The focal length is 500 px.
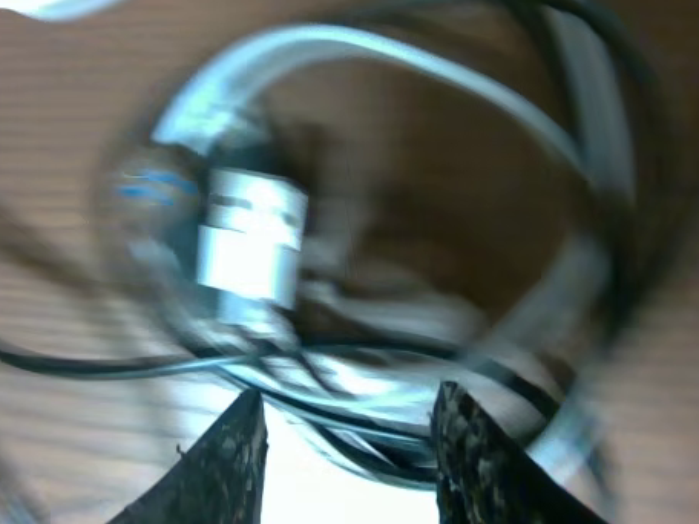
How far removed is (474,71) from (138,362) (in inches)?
4.67

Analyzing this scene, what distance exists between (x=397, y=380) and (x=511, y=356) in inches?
1.16

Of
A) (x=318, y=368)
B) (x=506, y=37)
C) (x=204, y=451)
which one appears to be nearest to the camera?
(x=204, y=451)

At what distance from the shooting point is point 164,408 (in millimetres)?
143

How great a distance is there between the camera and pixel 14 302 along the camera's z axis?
0.475ft

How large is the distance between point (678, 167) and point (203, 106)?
115 millimetres

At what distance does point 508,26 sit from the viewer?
4.46 inches

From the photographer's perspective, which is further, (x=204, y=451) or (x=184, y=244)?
(x=184, y=244)

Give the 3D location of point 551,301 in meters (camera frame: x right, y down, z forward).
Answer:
(0.049, 0.010, 0.122)

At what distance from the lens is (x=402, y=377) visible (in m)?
0.131

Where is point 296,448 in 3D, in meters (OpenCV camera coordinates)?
(-0.015, 0.052, 0.139)

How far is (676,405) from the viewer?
4.80 inches

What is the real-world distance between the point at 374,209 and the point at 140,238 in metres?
0.065

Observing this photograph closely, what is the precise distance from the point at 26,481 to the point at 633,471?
0.177 metres

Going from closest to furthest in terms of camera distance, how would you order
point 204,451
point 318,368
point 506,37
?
point 204,451 < point 506,37 < point 318,368

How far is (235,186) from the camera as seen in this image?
0.421 ft

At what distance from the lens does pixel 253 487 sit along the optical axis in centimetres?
8.5

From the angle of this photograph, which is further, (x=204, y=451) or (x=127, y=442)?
(x=127, y=442)

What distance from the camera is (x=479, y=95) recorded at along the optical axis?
11.7 cm

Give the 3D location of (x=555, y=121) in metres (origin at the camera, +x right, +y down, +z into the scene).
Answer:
(0.048, -0.032, 0.115)

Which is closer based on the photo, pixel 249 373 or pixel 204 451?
pixel 204 451

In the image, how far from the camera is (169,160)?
0.130 m

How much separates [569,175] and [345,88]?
5.7 cm
